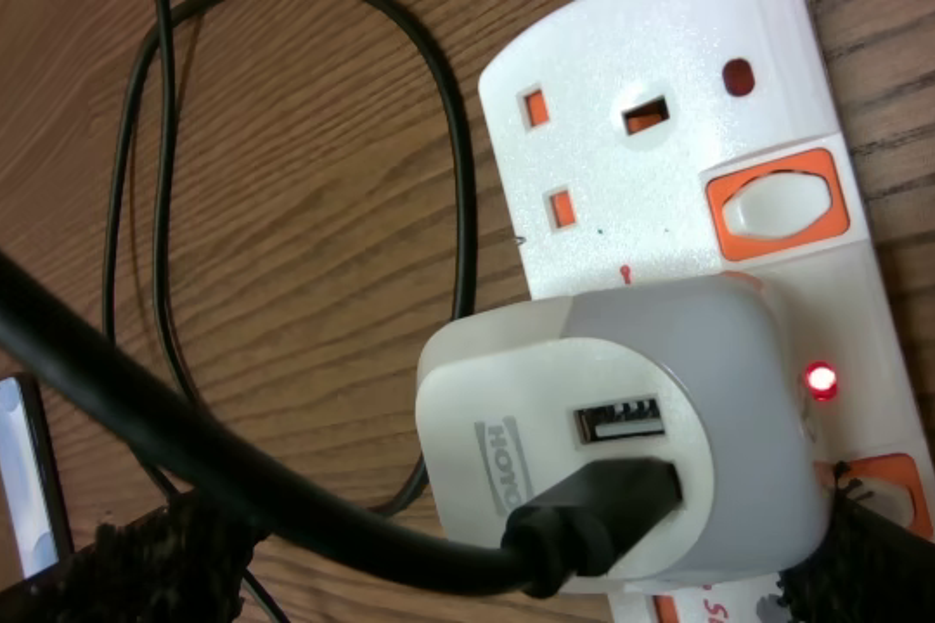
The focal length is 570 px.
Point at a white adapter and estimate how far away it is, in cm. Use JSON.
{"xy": [572, 381], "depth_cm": 8.3}
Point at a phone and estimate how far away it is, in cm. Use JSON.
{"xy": [14, 404], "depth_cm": 35.3}
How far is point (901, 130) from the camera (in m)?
0.11
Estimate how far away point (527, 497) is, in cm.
9.0
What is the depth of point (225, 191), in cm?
22.3
